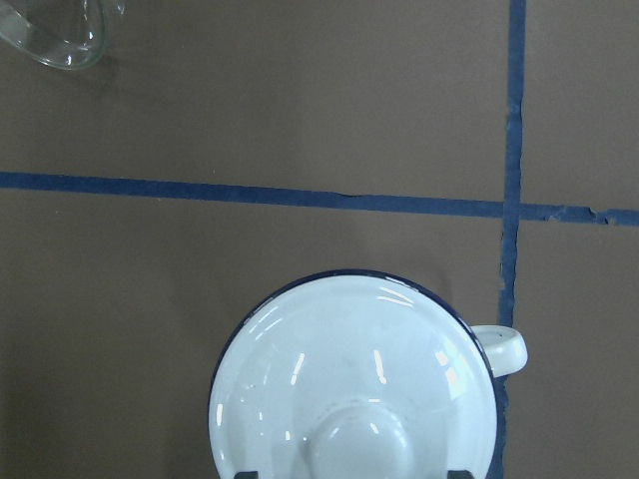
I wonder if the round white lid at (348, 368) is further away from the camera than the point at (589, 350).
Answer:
no
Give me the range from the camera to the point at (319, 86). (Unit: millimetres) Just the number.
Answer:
278
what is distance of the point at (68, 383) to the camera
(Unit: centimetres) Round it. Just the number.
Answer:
28
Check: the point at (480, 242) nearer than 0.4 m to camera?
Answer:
yes
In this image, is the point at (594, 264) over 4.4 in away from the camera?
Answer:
yes
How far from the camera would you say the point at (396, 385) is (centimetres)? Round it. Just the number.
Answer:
19
